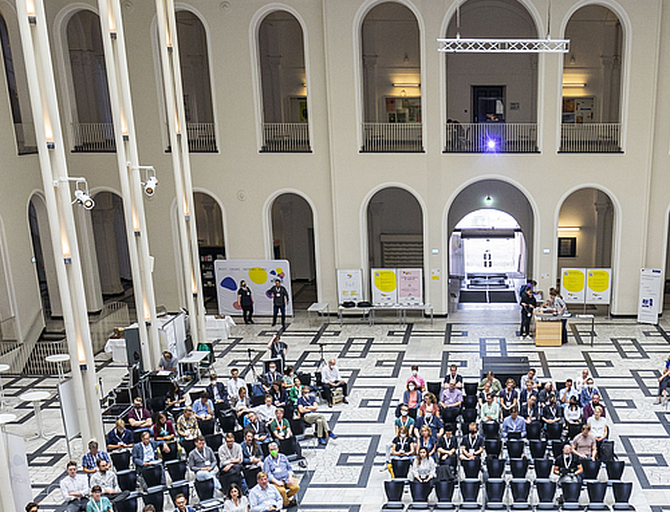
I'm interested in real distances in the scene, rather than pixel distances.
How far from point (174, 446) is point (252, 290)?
11790 mm

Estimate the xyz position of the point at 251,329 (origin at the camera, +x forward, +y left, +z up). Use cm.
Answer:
(2519, 228, -216)

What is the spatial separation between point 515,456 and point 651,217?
45.0ft

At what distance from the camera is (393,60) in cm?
3090

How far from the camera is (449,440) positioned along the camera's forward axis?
531 inches

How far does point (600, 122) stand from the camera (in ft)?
88.7

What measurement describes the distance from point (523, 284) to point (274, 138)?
8.58 metres

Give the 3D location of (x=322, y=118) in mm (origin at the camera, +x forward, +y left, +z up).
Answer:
(25666, 208, 3742)

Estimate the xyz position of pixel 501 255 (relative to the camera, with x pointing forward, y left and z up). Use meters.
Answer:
(31.36, -6.14, 0.00)

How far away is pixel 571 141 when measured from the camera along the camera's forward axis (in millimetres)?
25660

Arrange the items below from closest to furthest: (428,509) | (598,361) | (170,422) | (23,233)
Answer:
(428,509) < (170,422) < (598,361) < (23,233)

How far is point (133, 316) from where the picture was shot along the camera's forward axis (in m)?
26.5

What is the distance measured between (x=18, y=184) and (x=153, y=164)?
371 centimetres

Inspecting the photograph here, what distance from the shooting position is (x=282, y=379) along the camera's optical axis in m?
17.2

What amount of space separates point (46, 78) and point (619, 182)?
50.6 ft

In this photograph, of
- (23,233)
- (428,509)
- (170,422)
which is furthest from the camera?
(23,233)

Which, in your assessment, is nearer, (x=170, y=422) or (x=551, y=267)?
(x=170, y=422)

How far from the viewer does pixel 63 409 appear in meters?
15.3

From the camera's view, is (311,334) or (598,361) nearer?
(598,361)

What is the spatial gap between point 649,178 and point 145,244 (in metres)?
13.9

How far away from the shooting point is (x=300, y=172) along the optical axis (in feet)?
85.3

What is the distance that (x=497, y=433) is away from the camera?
13.7m
